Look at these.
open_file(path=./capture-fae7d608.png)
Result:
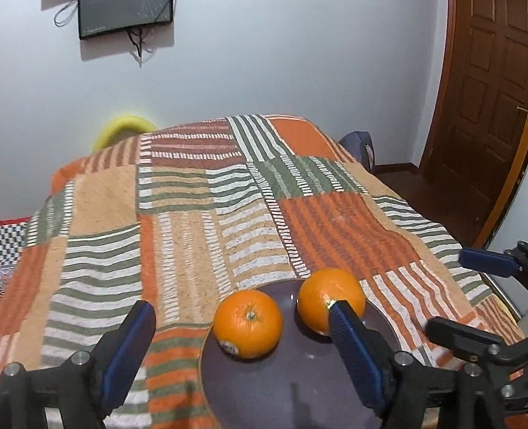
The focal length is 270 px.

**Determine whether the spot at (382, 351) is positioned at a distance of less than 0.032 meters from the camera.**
No

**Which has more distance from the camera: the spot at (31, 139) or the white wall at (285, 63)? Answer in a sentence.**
My answer is the white wall at (285, 63).

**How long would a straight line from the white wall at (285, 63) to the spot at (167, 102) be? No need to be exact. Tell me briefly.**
Somewhere around 0.62 meters.

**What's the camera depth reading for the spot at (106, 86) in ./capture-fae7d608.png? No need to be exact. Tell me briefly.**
Estimated at 0.92 meters.

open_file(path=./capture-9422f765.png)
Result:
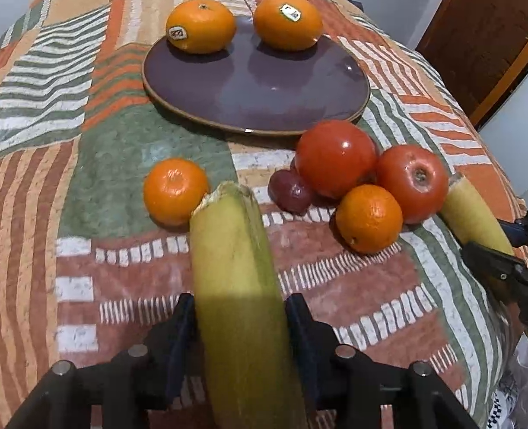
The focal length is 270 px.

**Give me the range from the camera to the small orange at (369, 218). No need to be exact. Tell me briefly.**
Maybe 0.13 meters.

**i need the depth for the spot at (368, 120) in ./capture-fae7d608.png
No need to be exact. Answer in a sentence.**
The spot at (368, 120) in ./capture-fae7d608.png sits about 1.61 meters away.

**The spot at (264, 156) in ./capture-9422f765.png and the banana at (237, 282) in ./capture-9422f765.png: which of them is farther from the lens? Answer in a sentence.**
The more distant is the spot at (264, 156) in ./capture-9422f765.png.

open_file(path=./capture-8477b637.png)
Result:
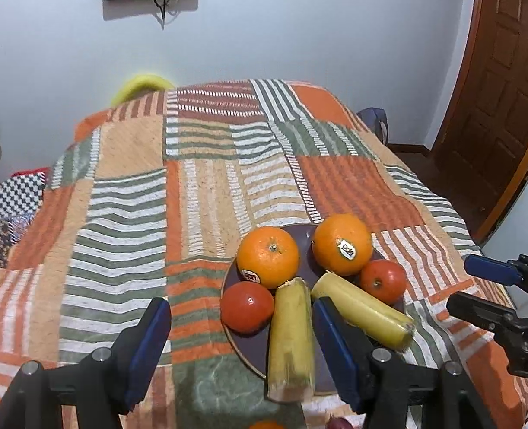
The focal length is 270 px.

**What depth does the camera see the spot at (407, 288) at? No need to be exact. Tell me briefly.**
0.28 meters.

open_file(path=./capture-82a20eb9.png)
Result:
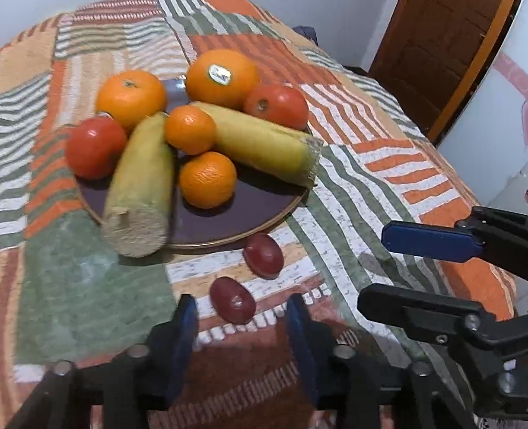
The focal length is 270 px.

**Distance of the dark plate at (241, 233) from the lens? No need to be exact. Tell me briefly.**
0.16 meters from the camera.

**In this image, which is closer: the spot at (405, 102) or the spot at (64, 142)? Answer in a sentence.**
It looks like the spot at (64, 142) is nearer.

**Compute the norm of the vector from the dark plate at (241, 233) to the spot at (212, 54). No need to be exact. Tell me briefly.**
About 0.16 meters, straight-line.

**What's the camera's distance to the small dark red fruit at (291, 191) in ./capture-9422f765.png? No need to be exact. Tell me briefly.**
0.14 meters, roughly.

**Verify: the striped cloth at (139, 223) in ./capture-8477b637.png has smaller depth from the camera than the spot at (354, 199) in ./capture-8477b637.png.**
Yes

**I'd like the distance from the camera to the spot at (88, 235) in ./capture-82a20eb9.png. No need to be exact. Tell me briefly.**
Roughly 0.15 meters.

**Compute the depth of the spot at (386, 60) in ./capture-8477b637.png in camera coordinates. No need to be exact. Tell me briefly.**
About 1.33 meters from the camera.

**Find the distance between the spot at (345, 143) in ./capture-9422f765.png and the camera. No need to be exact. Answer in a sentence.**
The camera is 0.13 meters from the spot at (345, 143) in ./capture-9422f765.png.

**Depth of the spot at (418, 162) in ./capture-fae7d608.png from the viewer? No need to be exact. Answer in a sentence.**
I'd estimate 1.98 meters.

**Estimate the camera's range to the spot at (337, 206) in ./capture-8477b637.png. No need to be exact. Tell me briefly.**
About 0.38 meters.

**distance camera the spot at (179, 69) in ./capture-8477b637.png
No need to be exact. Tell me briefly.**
Somewhere near 1.06 meters.

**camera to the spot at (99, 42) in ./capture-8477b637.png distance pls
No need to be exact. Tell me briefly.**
Roughly 0.82 meters from the viewpoint.

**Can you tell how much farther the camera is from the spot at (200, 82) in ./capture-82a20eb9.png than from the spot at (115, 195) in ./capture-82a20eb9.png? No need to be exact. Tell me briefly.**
Estimated 0.08 meters.

